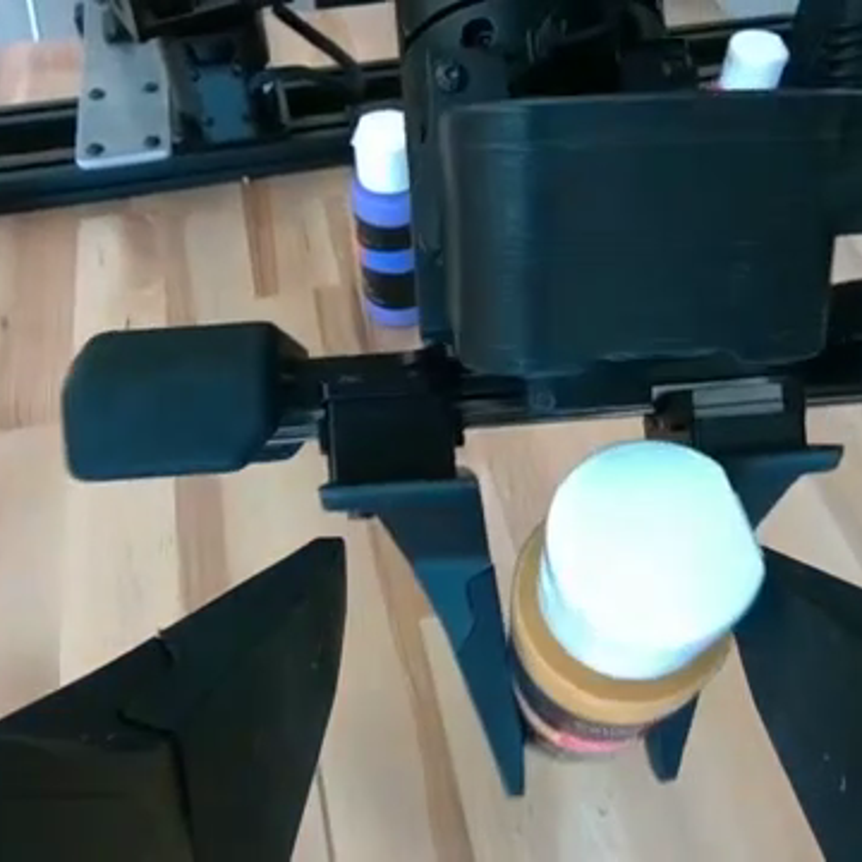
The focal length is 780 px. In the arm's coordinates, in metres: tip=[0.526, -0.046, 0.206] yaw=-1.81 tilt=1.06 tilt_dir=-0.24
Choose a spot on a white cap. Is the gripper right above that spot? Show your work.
White cap: at (650, 551)
Spot straight below the gripper: (540, 573)
Offset right in the picture: about 0.012 m
Offset up in the picture: about -0.006 m (measured in the arm's xy plane; from this camera angle, the point appears above the landing spot)
Picture right, in the arm's axes = (cos(yaw), sin(yaw)) = (cos(-1.81), sin(-1.81)) = (-0.237, -0.972)
Picture up, in the arm's axes = (-sin(yaw), cos(yaw)) = (0.972, -0.237)
Move = offset right * picture right + offset up * picture up = 0.012 * (-0.237, -0.972) + (-0.006) * (0.972, -0.237) = (-0.009, -0.010) m
Goal = tip + move = (0.526, -0.046) + (-0.009, -0.010) = (0.517, -0.056) m
Length of the move = sqrt((-0.009)^2 + (-0.010)^2) = 0.013 m
Lined up (within 0.02 m)? 0.013 < 0.02, so yes
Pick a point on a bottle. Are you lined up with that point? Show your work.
Bottle: at (379, 187)
Spot straight below the gripper: (540, 573)
Offset right in the picture: about -0.047 m
Offset up in the picture: about 0.228 m
Picture right, in the arm's axes = (cos(yaw), sin(yaw)) = (cos(-1.81), sin(-1.81)) = (-0.237, -0.972)
Picture up, in the arm's axes = (-sin(yaw), cos(yaw)) = (0.972, -0.237)
Move = offset right * picture right + offset up * picture up = -0.047 * (-0.237, -0.972) + 0.228 * (0.972, -0.237) = (0.233, -0.008) m
Goal = tip + move = (0.526, -0.046) + (0.233, -0.008) = (0.759, -0.054) m
Length of the move = sqrt(0.233^2 + (-0.008)^2) = 0.233 m
Lined up (within 0.02 m)? 0.233 >= 0.02, so no
